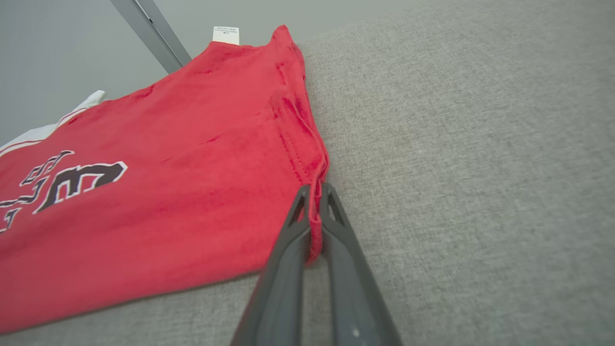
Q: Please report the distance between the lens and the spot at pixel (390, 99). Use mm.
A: 145 mm
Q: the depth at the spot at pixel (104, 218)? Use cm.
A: 13.1 cm
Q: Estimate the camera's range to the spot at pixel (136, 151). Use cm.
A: 17.2 cm
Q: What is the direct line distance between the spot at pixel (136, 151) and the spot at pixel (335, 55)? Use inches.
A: 6.8 in
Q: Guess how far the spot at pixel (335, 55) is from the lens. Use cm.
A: 19.7 cm
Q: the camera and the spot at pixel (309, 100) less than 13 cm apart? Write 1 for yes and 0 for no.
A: 0
